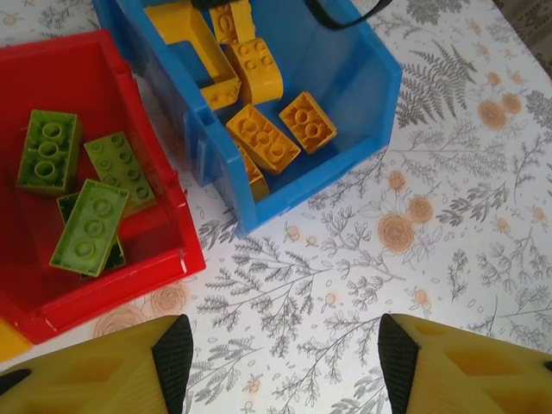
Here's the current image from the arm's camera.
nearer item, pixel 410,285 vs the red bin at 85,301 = the red bin at 85,301
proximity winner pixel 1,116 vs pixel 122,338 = pixel 122,338
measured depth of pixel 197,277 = 279 mm
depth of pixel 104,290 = 223 mm
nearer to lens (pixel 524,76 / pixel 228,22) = pixel 228,22
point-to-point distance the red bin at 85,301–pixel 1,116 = 156 mm
